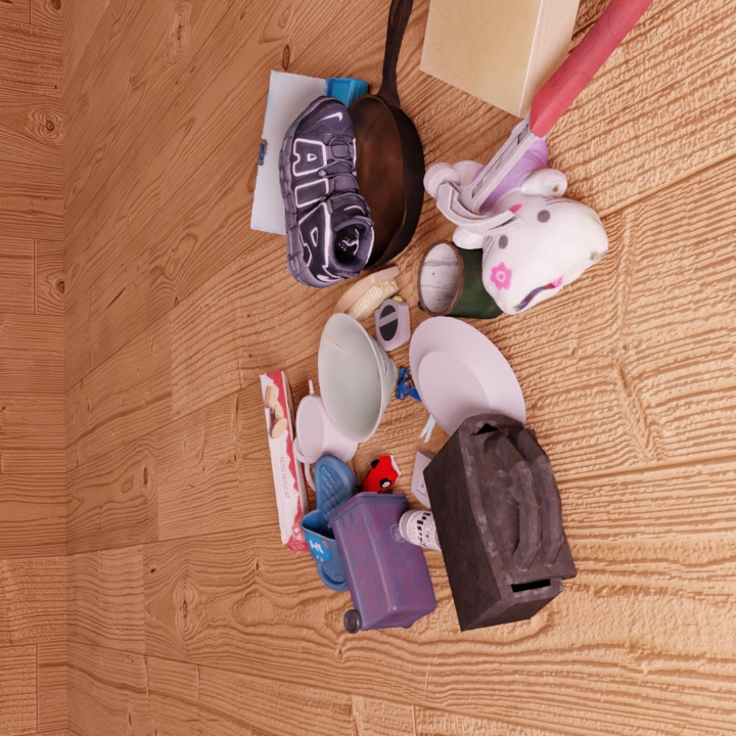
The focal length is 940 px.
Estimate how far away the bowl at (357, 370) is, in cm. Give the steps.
Opposite edges: (355, 319), (355, 442)
True size ≈ 16.3 cm
Size in pixels = 442 - 319 = 123 px
Depth = focal length × true size / size in pixels = 940 × 16.3 / 123 = 124.6 cm
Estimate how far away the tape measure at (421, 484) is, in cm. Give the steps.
Opposite edges: (421, 451), (421, 504)
True size ≈ 6.6 cm
Size in pixels = 504 - 451 = 53 px
Depth = focal length × true size / size in pixels = 940 × 6.6 / 53 = 117.1 cm
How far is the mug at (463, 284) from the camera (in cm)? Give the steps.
Opposite edges: (419, 305), (497, 305)
True size ≈ 8.9 cm
Size in pixels = 497 - 419 = 78 px
Depth = focal length × true size / size in pixels = 940 × 8.9 / 78 = 107.3 cm
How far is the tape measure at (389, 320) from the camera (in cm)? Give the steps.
Opposite edges: (392, 297), (392, 350)
True size ≈ 7.1 cm
Size in pixels = 350 - 297 = 53 px
Depth = focal length × true size / size in pixels = 940 × 7.1 / 53 = 125.9 cm
